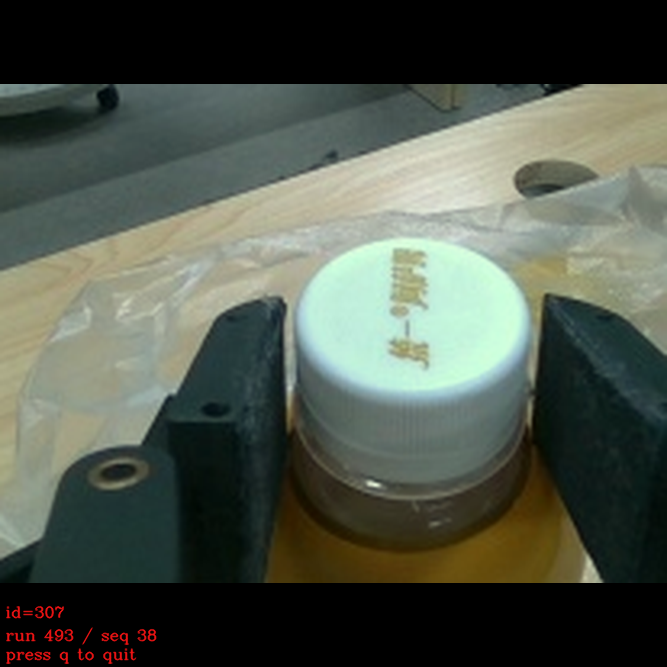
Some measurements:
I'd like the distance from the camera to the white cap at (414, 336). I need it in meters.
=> 0.072 m.
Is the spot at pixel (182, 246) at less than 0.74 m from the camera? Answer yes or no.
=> Yes.
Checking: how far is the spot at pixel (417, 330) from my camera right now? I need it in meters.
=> 0.072 m.
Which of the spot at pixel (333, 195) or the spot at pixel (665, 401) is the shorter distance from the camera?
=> The spot at pixel (665, 401).
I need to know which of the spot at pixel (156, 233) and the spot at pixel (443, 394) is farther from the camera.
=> The spot at pixel (156, 233).
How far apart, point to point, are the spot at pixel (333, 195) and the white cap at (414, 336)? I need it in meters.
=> 0.332 m.
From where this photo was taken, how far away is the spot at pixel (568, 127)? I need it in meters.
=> 0.433 m.
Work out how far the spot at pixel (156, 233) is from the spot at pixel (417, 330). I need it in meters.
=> 0.325 m.
